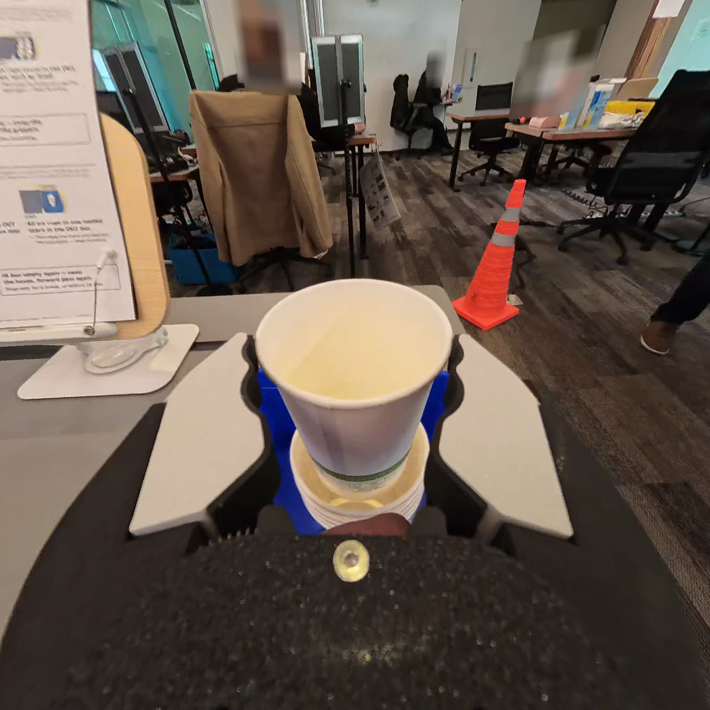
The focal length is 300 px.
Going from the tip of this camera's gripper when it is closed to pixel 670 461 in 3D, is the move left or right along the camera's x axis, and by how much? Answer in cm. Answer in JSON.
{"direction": "right", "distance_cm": 113.3}

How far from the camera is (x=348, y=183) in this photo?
5.306ft

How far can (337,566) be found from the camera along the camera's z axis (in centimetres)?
5.0

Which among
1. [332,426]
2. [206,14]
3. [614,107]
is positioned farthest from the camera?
[206,14]

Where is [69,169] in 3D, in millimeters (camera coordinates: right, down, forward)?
(-298, -194, 311)

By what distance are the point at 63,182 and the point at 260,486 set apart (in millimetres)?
430

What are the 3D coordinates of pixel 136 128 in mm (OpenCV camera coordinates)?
(-1082, -1123, 1476)

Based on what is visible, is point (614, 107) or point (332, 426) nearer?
point (332, 426)

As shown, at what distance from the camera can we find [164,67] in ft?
14.538

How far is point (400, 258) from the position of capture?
7.833 feet

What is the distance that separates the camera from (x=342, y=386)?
0.181m

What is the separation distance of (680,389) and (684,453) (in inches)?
14.58

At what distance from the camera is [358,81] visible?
139.8 cm

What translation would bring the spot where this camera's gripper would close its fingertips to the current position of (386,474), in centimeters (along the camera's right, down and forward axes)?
(1.8, 7.5, 1.9)

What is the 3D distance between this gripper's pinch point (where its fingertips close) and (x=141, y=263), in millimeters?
321

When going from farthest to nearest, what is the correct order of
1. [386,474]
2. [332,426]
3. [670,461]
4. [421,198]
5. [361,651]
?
1. [421,198]
2. [670,461]
3. [386,474]
4. [332,426]
5. [361,651]

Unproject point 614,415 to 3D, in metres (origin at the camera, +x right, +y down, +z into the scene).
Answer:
(1.066, 0.249, 1.226)

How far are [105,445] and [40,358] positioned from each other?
0.278m

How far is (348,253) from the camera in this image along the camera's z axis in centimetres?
251.7

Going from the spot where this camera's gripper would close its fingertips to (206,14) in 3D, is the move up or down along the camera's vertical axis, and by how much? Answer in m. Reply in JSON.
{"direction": "up", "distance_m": 4.891}

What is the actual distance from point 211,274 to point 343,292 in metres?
2.278

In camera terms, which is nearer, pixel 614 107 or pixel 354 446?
pixel 354 446

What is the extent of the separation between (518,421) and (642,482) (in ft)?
4.586

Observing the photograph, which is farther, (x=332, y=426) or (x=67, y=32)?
(x=67, y=32)

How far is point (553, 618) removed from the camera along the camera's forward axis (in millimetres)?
43

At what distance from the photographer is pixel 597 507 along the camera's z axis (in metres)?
0.061

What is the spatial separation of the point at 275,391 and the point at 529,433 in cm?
28.6
